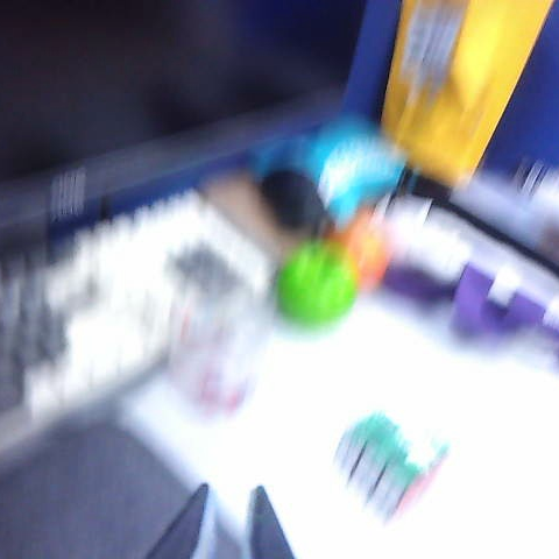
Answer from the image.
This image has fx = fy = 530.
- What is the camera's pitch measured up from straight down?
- approximately 50 degrees
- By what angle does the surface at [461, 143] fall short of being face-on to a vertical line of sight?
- approximately 89 degrees
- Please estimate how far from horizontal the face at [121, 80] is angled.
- approximately 89 degrees
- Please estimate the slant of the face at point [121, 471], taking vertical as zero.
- approximately 88 degrees
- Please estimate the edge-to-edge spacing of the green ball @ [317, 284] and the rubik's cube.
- approximately 12 cm
